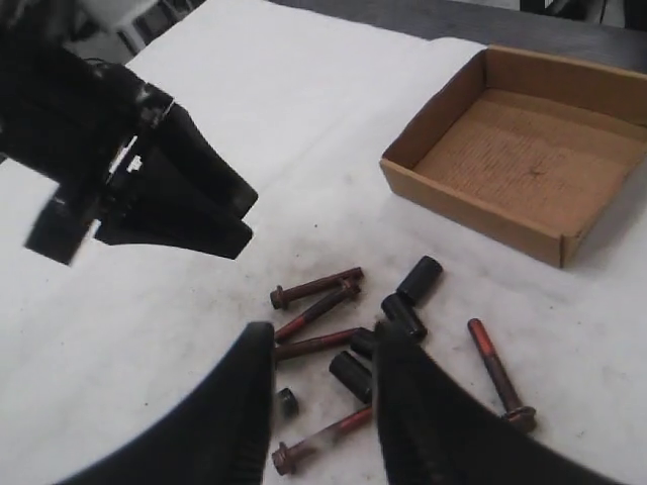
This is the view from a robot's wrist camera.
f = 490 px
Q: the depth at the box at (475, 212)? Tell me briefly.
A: 36.1 centimeters, roughly.
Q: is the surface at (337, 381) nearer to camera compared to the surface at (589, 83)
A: Yes
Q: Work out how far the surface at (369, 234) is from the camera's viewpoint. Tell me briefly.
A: Roughly 41.3 centimeters from the viewpoint.
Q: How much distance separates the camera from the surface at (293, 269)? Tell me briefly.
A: Close to 41.4 centimeters.
